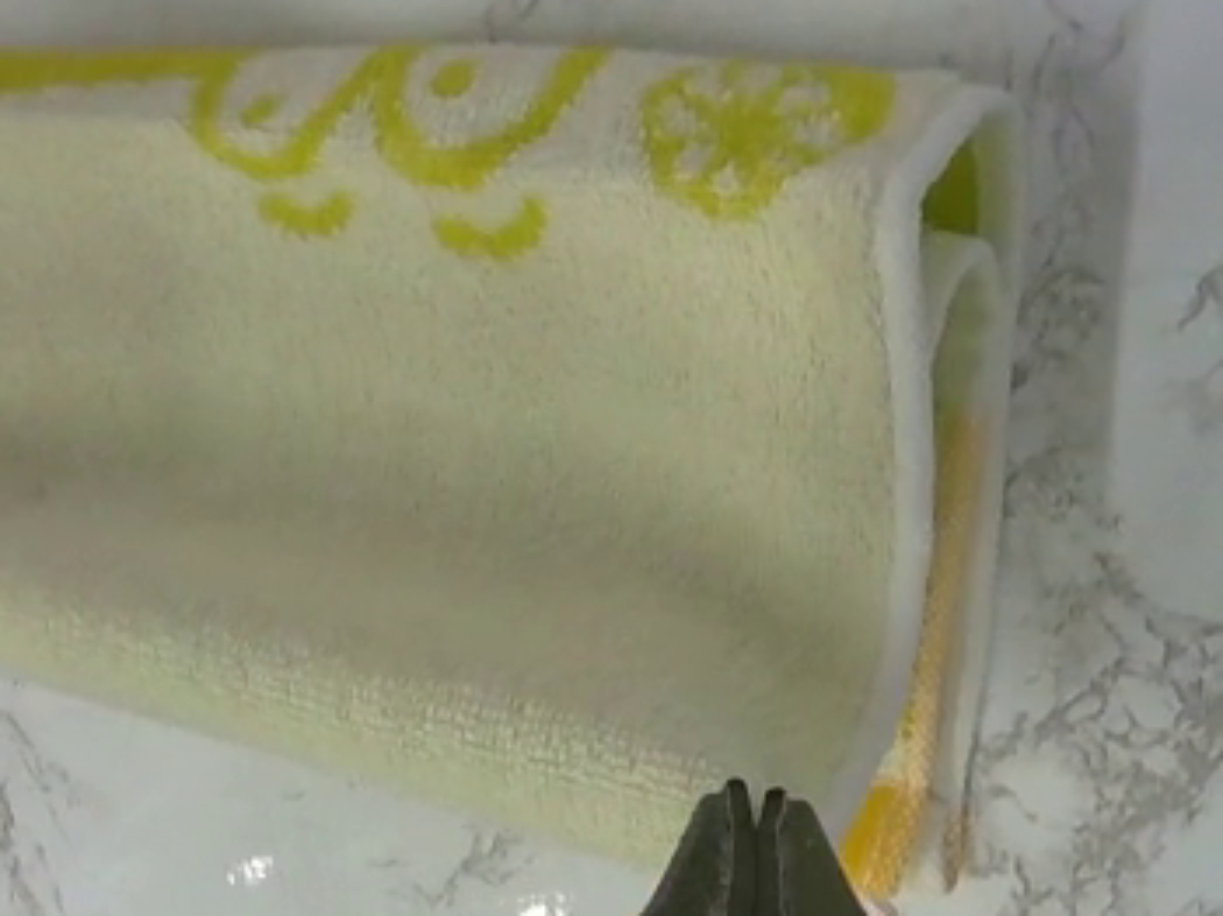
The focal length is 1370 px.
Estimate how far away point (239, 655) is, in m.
0.20
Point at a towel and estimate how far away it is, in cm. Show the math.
Location: (483, 424)
Edges: (309, 760), (366, 49)
Span in pixels = sqrt((366 - 309)**2 + (760 - 49)**2) = 713 px
Real span ~ 10.5 cm
Distance = focal length * real span / span in pixels = 1370 * 10.5 / 713 = 20.2 cm
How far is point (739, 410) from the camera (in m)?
0.18
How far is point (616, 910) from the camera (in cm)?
25.5
